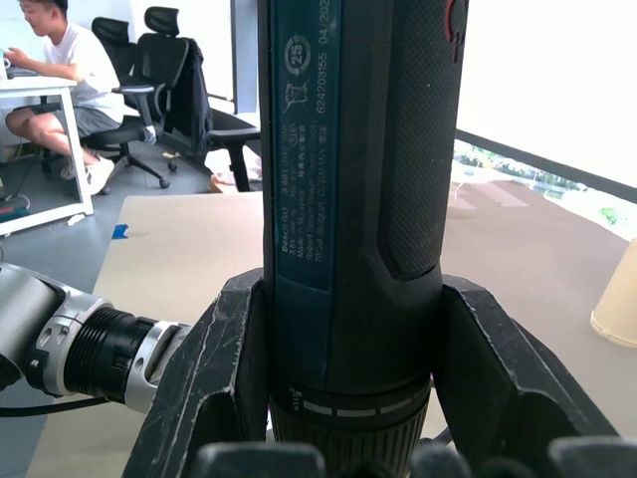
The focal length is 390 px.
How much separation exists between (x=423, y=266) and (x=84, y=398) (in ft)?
0.986

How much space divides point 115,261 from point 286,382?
455 mm

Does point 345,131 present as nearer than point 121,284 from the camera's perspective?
Yes

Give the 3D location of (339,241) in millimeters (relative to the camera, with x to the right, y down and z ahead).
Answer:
(4, 1, 66)

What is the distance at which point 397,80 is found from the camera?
60 mm

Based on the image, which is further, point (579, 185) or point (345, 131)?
point (579, 185)

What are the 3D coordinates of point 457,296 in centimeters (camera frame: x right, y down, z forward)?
(2.7, 1.2, 7.7)

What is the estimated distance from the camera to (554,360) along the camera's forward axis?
2.41 inches

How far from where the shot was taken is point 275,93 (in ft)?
0.214

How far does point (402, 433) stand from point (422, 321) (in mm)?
26

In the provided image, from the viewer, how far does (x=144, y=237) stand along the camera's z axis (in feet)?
1.720

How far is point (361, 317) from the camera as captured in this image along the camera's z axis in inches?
2.78

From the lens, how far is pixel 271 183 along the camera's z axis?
7.0cm

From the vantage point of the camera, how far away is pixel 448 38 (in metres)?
0.062

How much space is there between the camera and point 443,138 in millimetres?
67

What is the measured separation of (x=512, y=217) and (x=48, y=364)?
0.688 meters

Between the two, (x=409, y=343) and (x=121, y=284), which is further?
(x=121, y=284)
